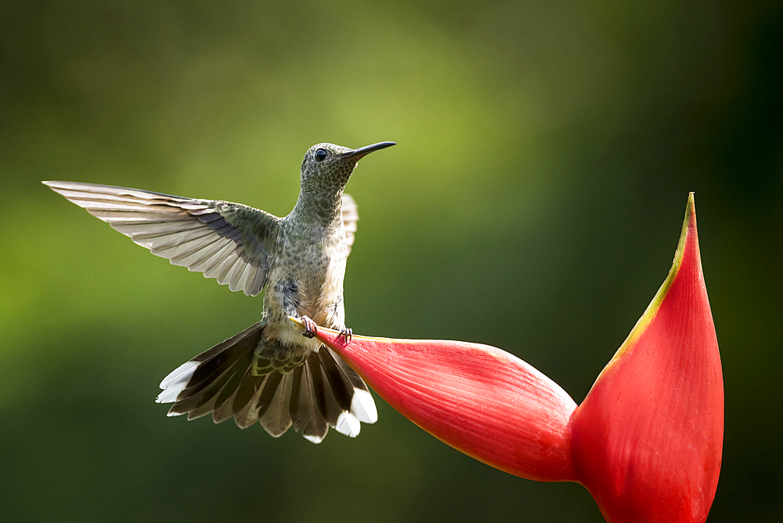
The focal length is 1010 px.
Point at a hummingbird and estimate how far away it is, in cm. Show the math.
Location: (256, 264)
Edges: (212, 201), (325, 434)
Apparent span = √((325 - 212)² + (434 - 201)²) = 259 px
Real span ≈ 9.3 cm
Distance = focal length · real span / apparent span = 1010 · 9.3 / 259 = 36.3 cm
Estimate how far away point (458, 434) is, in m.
0.255
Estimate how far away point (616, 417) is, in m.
0.243
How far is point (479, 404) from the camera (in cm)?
25.4
